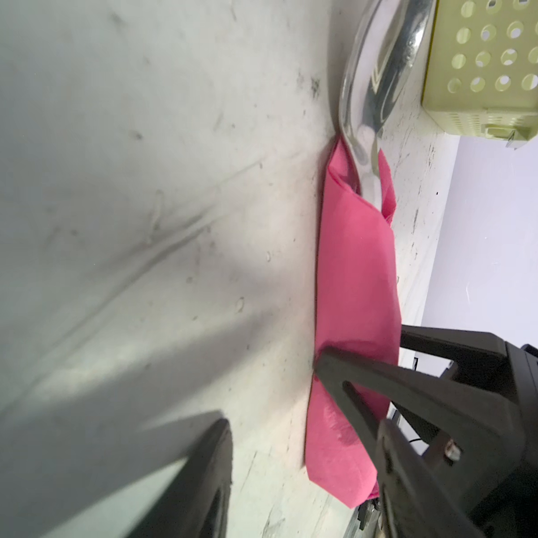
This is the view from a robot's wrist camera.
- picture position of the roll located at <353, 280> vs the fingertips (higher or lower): higher
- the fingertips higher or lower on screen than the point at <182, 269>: lower
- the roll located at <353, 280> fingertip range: 0.06 metres
